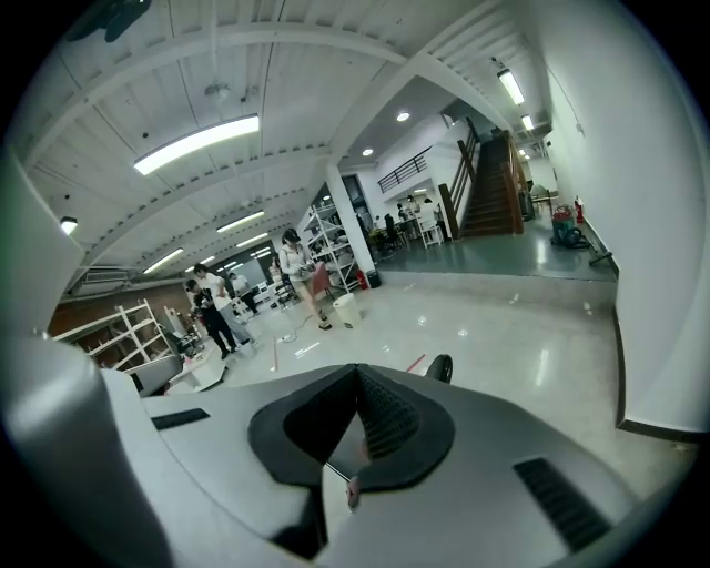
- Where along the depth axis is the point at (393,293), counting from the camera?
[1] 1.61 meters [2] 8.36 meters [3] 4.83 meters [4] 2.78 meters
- 4
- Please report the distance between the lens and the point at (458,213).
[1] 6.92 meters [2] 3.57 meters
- 2
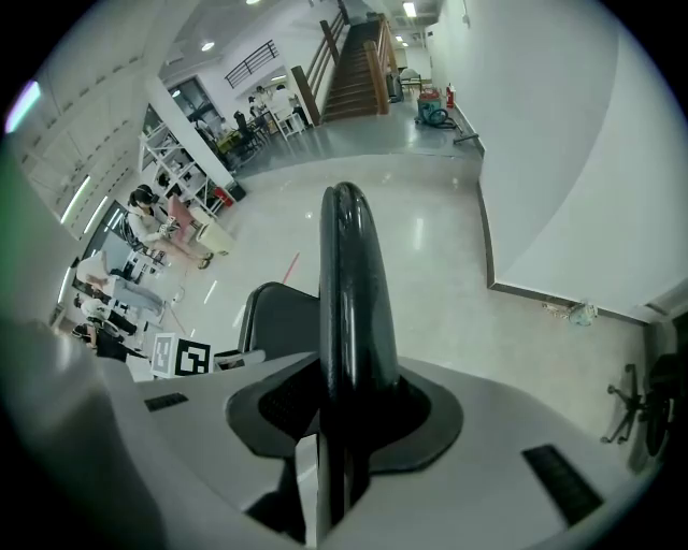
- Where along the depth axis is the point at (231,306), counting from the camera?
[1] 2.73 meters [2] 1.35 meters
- 2
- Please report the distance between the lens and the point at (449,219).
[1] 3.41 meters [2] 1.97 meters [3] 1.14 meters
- 3
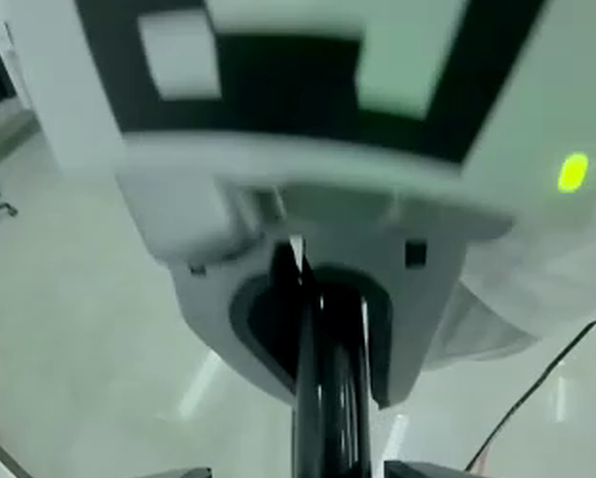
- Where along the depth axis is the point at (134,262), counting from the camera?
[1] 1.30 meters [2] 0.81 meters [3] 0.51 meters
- 1
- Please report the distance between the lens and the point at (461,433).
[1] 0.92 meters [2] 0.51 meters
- 1
